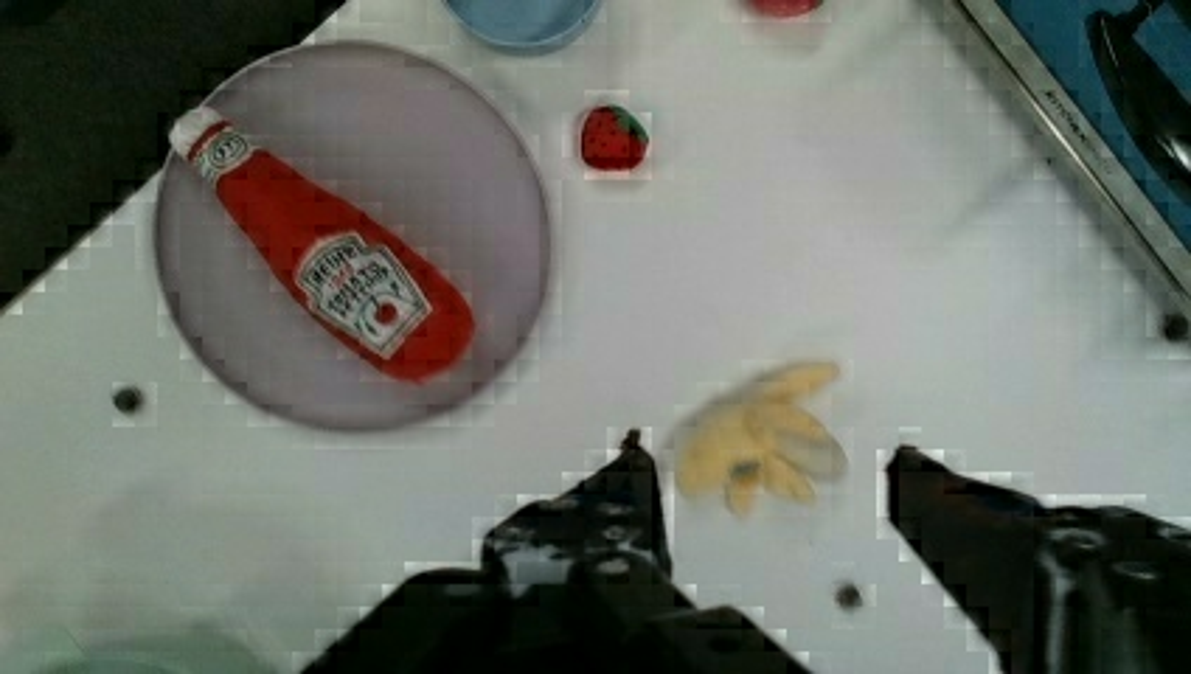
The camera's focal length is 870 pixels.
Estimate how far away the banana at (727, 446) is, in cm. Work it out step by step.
Actual size ≈ 10.5 cm
Edge pixels: (673, 458), (824, 427)
Size in pixels = sqrt((824 - 673)^2 + (458 - 427)^2) = 154 px
Distance from the camera = focal length * actual size / size in pixels = 870 * 10.5 / 154 = 59.3 cm
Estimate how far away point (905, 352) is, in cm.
59.2
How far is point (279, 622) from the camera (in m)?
0.583
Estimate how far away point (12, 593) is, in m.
0.580
